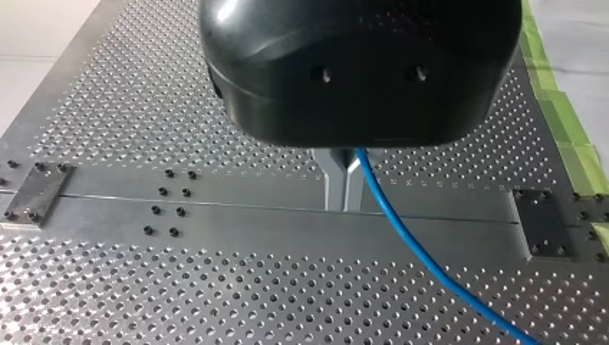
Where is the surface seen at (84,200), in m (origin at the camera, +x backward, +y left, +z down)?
(-0.548, 0.282, 0.018)

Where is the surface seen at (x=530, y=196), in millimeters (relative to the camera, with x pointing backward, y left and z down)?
(-557, -281, 13)

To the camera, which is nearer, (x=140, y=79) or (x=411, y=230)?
(x=411, y=230)

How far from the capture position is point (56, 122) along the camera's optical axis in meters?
0.638

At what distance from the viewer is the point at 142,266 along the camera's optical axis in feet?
1.621

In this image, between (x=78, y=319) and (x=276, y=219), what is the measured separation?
236mm

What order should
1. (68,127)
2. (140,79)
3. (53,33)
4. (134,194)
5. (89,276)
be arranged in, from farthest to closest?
(53,33)
(140,79)
(68,127)
(134,194)
(89,276)

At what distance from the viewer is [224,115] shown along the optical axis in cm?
65.2

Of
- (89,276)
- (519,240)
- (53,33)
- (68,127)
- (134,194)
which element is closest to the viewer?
(89,276)

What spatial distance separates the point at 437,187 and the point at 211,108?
350 millimetres

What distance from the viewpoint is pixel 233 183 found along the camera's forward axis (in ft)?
1.869

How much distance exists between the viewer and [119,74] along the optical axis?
2.340ft

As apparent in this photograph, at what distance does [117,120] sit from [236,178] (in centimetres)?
21.7

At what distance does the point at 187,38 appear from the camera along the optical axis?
30.75 inches

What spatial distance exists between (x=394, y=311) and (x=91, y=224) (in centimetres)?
36.7

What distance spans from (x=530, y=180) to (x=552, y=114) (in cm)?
15.1

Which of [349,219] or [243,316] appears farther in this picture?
[349,219]

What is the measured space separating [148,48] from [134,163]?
272 mm

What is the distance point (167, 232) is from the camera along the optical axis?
0.520m

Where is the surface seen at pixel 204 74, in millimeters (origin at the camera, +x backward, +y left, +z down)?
(-717, 172, -184)

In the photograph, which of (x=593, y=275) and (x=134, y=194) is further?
(x=134, y=194)

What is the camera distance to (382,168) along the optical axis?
59.0 cm

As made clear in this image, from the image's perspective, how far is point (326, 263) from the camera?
19.55 inches
